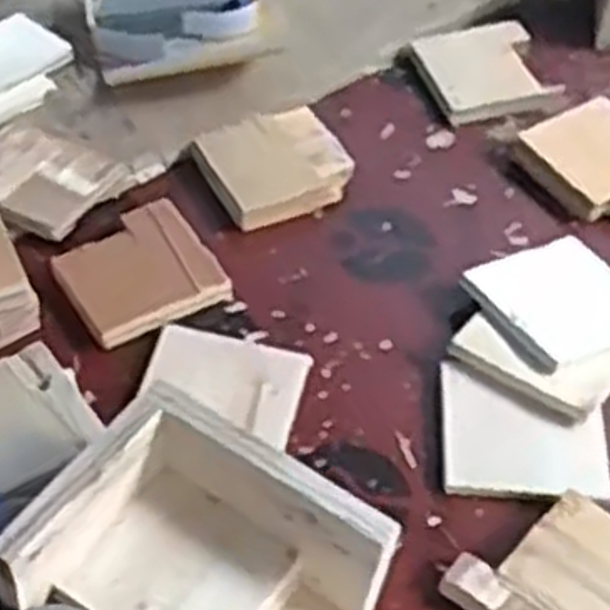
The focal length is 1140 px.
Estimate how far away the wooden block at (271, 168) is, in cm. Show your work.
Endpoints: (213, 194), (344, 147)
Actual size ≈ 9.5 cm
Size in pixels = √((344 − 213)² + (194 − 147)²) = 139 px
Distance from the camera = focal length × actual size ÷ size in pixels = 1140 × 9.5 ÷ 139 = 77.9 cm
